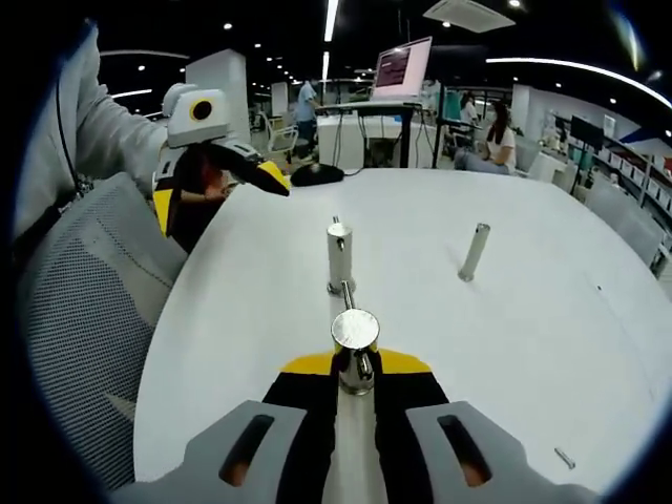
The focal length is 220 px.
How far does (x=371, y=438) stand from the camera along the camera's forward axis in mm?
102

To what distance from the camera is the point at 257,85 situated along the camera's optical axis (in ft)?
13.61

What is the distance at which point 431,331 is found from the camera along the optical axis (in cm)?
16.6

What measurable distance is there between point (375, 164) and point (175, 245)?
7.684ft

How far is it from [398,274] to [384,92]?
0.74 m

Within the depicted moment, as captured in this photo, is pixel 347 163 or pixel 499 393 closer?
pixel 499 393

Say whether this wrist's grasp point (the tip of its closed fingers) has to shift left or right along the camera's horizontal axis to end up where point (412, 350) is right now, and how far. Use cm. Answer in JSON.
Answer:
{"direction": "right", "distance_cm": 4.4}

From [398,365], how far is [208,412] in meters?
0.14

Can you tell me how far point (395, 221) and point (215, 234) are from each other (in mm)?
266

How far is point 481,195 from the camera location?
0.41 m

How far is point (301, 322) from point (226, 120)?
23.7 centimetres

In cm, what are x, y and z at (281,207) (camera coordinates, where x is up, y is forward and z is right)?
(7.7, 35.0, -11.0)

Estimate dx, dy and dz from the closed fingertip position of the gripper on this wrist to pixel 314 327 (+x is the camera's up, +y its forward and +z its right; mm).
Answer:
(2, 48, -32)

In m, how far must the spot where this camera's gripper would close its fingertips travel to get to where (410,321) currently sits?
0.07

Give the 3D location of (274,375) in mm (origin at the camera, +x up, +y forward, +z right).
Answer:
(-87, 137, -53)

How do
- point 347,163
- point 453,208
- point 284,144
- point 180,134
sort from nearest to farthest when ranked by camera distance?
point 180,134, point 453,208, point 347,163, point 284,144

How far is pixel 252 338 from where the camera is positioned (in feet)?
0.53

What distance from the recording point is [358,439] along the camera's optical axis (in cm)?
10.1

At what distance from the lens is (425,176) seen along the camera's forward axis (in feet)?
1.57

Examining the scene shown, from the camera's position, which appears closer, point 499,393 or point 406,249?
point 499,393

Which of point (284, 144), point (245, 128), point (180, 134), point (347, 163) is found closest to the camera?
point (180, 134)

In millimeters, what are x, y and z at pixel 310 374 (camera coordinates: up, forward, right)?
(-51, 83, -16)

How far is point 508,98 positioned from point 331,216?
6645 millimetres

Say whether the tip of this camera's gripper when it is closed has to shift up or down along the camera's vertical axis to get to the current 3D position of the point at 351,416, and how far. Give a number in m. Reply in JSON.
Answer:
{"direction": "down", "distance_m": 0.042}

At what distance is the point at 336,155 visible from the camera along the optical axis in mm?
1844

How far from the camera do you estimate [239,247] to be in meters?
0.26

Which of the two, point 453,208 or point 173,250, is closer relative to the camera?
point 173,250
